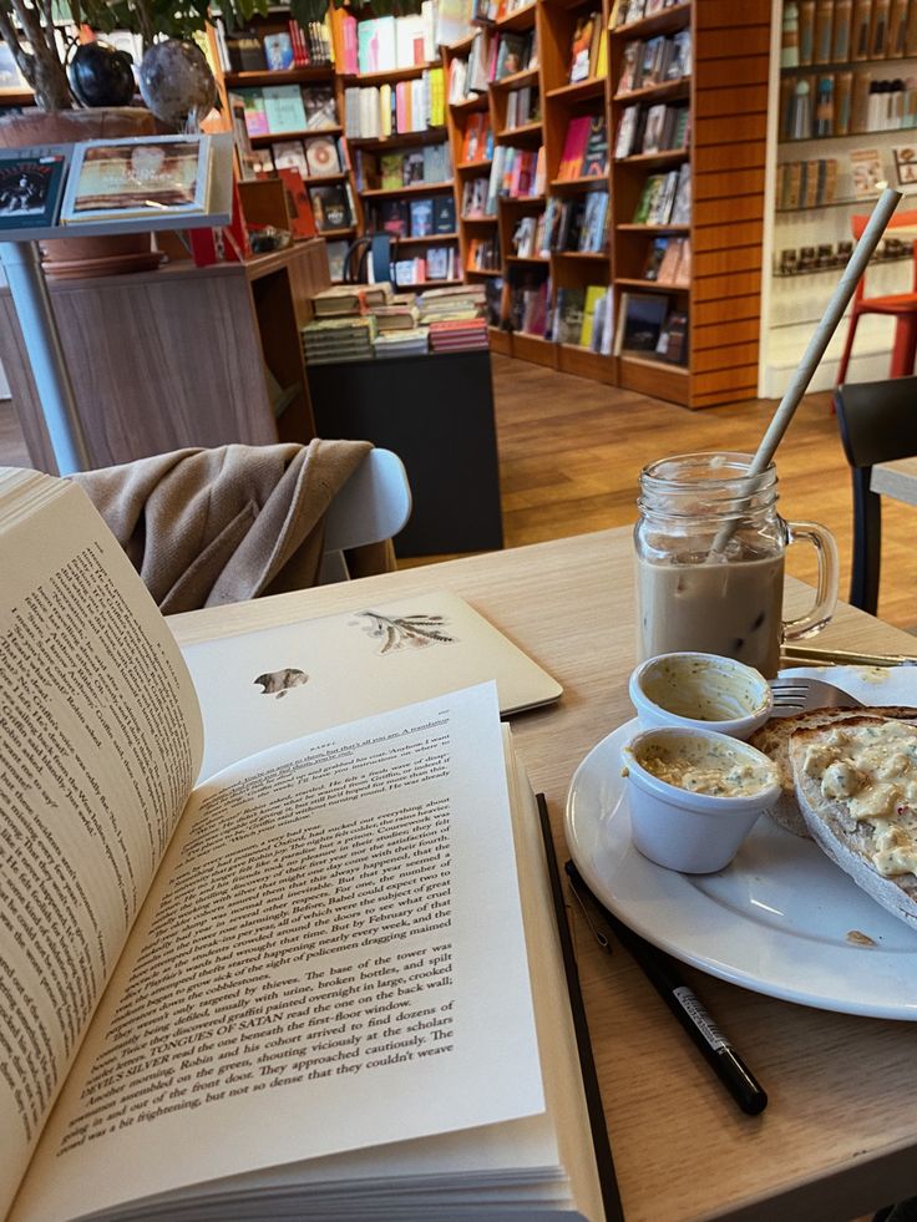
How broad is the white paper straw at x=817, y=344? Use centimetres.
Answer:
0.7
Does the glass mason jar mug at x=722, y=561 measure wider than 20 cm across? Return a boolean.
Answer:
false
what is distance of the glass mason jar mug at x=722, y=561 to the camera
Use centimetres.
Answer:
51.8
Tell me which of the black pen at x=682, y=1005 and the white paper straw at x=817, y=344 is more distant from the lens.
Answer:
white paper straw
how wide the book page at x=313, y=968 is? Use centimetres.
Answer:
12.9
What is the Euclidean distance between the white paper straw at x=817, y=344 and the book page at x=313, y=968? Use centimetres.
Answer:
32.7
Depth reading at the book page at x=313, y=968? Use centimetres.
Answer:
35.3
